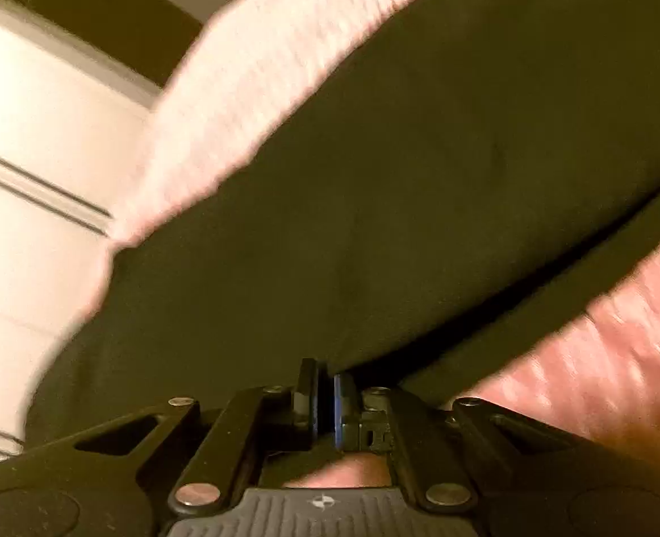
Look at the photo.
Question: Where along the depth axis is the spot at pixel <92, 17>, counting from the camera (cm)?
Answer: 199.6 cm

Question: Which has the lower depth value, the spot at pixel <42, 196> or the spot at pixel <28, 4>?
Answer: the spot at pixel <42, 196>

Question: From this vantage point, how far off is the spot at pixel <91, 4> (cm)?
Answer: 191.8 cm

